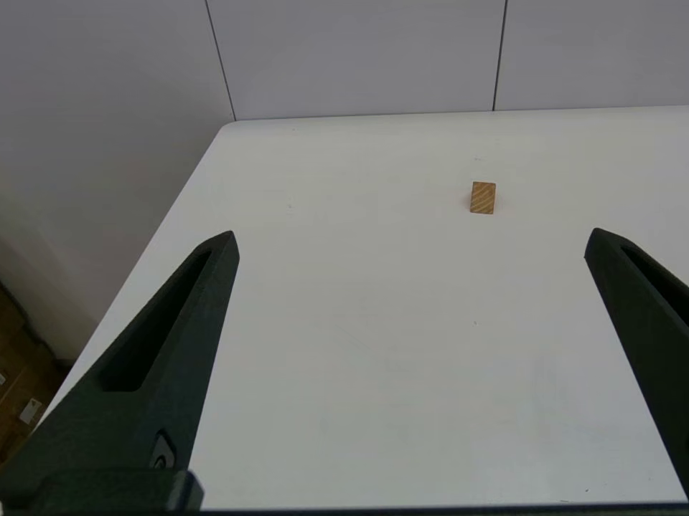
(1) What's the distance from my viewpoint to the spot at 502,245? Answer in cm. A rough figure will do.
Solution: Roughly 45 cm.
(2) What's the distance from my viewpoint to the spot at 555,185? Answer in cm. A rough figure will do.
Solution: Roughly 52 cm.
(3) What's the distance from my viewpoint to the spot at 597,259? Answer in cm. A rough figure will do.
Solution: Roughly 11 cm.
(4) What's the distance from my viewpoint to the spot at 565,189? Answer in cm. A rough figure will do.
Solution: Roughly 52 cm.
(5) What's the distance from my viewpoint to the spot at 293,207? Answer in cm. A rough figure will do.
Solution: Roughly 53 cm.
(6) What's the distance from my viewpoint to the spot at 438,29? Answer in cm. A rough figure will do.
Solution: Roughly 62 cm.
